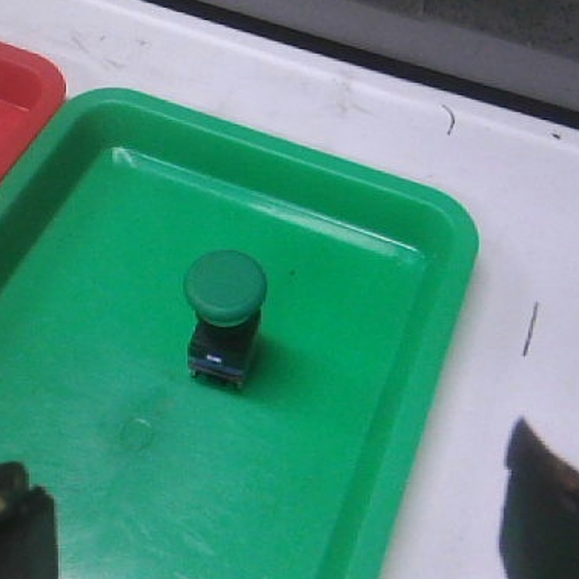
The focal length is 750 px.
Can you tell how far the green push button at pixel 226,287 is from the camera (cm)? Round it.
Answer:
approximately 34 cm
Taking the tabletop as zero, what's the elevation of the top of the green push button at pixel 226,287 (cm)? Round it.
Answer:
approximately 8 cm
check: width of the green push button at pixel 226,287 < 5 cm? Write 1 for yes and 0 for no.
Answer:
1
